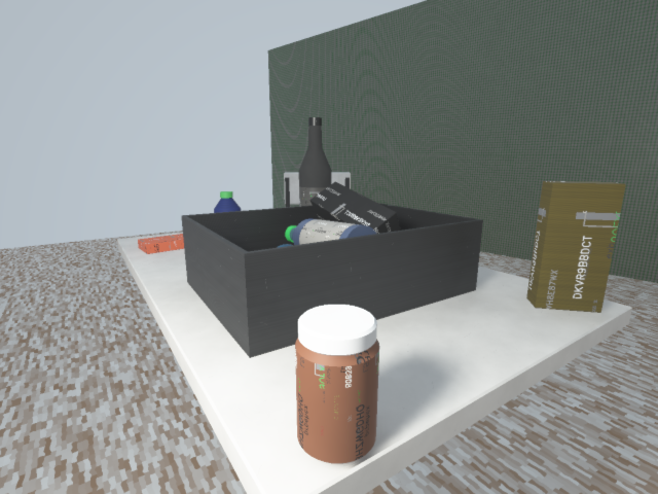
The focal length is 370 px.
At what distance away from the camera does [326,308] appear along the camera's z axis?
28.9 centimetres

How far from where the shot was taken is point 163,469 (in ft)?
3.781

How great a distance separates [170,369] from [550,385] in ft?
5.511

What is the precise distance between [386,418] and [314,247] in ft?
0.640

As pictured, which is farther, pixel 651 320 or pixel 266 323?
pixel 651 320

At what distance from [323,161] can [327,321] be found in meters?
0.612

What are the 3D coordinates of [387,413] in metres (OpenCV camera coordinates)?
(0.051, 0.146, 0.324)

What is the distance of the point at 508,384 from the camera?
37.6 centimetres

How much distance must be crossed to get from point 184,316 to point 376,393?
34.1 cm

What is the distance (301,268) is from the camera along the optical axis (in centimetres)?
42.5

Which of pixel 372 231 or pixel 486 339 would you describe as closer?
pixel 486 339

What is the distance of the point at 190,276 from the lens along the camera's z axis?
625mm

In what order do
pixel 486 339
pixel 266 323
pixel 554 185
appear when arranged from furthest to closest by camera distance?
pixel 554 185 → pixel 486 339 → pixel 266 323

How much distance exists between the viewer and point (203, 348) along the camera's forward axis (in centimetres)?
43.2

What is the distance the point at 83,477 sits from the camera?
3.693ft

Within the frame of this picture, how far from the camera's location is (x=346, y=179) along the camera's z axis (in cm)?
232.5

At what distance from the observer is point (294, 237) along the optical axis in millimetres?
601

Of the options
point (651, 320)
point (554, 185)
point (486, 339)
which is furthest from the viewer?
point (651, 320)

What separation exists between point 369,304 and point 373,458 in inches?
9.20

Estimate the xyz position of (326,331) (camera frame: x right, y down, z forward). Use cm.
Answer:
(-0.2, 5.7, 25.0)

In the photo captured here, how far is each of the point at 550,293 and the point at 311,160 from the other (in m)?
0.528

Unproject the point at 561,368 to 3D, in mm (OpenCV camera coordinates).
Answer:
(1077, 563, 1709)

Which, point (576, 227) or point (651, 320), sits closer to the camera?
point (576, 227)
